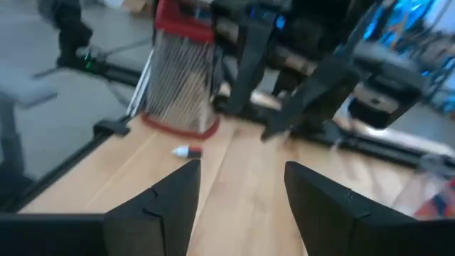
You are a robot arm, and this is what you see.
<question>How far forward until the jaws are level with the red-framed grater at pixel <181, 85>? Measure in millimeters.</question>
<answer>approx. 317 millimeters</answer>
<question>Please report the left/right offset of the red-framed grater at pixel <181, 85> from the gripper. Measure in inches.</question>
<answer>3.6 inches to the left</answer>
